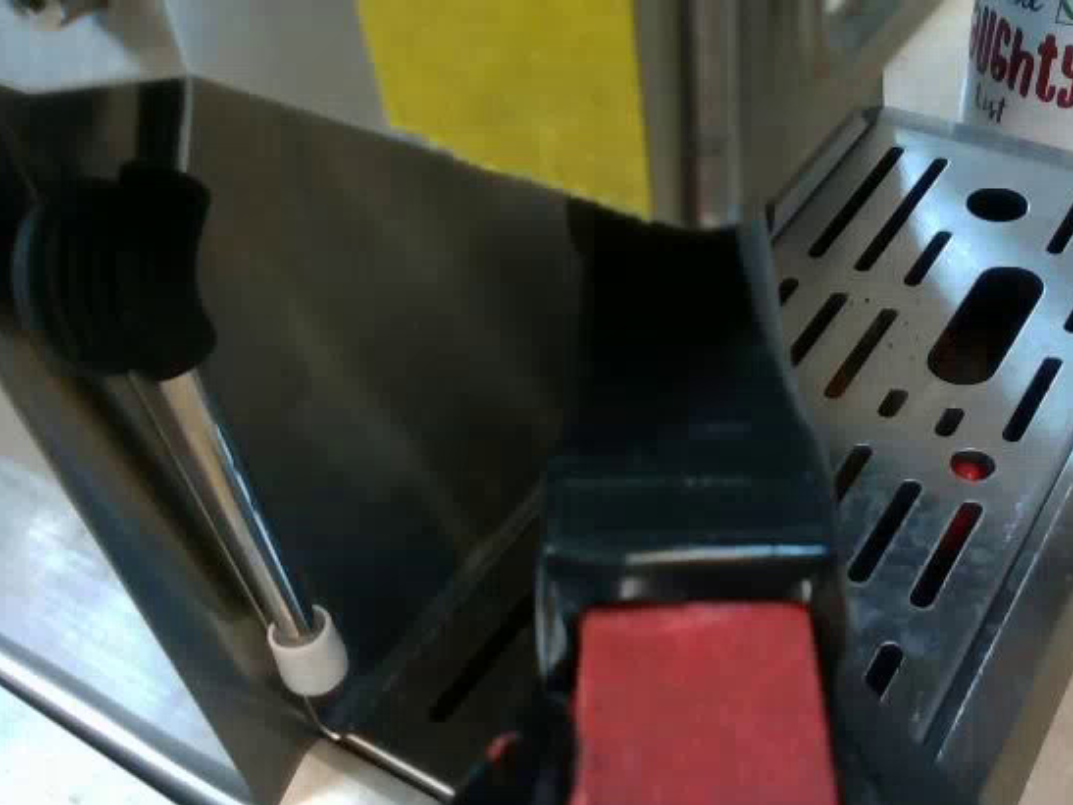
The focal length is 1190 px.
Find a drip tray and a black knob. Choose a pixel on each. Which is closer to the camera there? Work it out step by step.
Drip tray: at (1019, 374), depth ≈ 32.3 cm
Black knob: at (106, 266), depth ≈ 16.2 cm
Depths: 16.2 < 32.3
Closer: black knob
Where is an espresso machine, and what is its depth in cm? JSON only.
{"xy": [391, 374], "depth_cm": 23.5}
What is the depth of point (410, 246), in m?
0.228
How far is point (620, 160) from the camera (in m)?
0.087
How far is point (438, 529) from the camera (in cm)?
26.8
